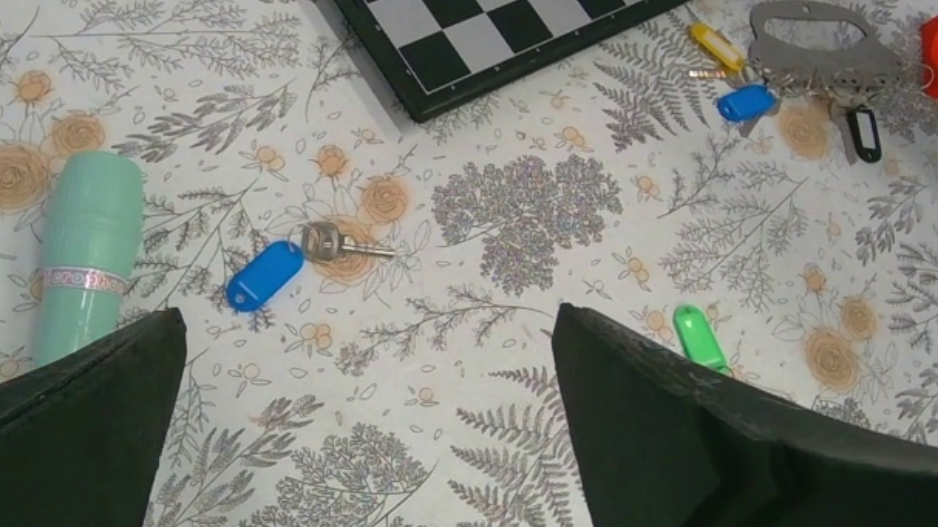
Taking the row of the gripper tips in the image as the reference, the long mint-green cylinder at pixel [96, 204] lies above it.
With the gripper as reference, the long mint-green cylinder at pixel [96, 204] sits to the left.
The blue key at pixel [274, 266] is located 21.8 cm from the end effector's fingertips.
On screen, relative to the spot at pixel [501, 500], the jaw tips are higher.
